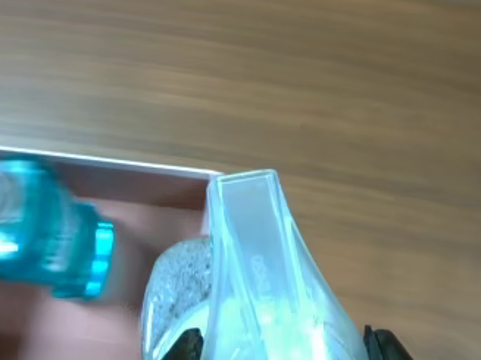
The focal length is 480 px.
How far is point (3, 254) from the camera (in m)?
0.270
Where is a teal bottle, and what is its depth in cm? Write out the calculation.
Pixel: (43, 237)
Endpoints: (0, 279), (37, 159)
Span in the image = sqrt((37 - 0)^2 + (279 - 159)^2) = 126 px
Physical span: about 7.4 cm
Distance from the camera = focal length * physical span / span in the image = 480 * 7.4 / 126 = 28.2 cm
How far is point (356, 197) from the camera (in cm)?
43.9
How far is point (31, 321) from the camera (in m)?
0.382
